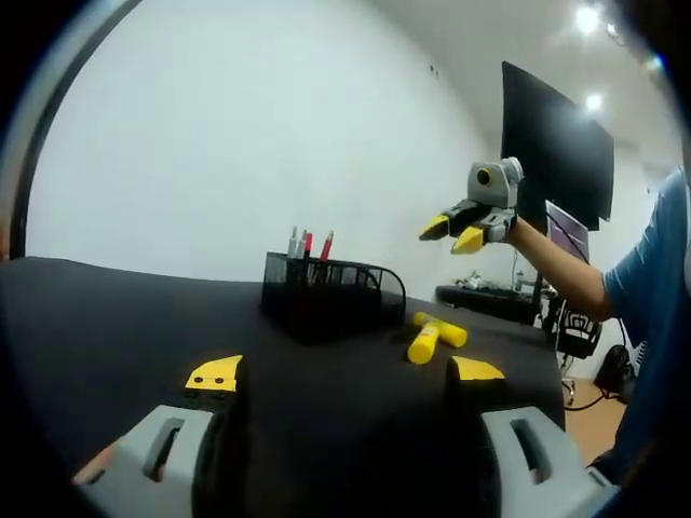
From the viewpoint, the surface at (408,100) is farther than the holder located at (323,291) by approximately 0.62 m.
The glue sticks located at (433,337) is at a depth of 0.27 m.
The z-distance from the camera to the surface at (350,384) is 0.18 m.
